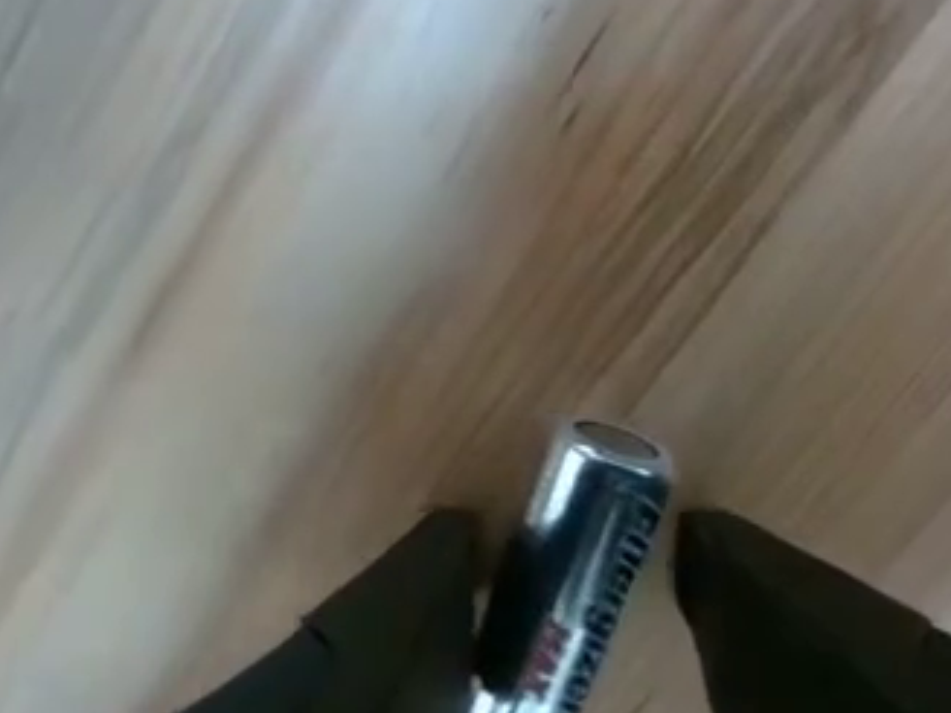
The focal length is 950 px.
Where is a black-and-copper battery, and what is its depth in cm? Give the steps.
Position in the image: (606, 481)
Edges: (487, 615), (600, 662)
Span in the image = √((600 − 487)² + (662 − 615)²) = 122 px
Physical span ≈ 1.2 cm
Distance = focal length × physical span / span in the image = 950 × 1.2 / 122 = 9.3 cm
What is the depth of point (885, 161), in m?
0.089
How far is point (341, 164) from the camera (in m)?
0.093
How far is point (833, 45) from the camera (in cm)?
8.6
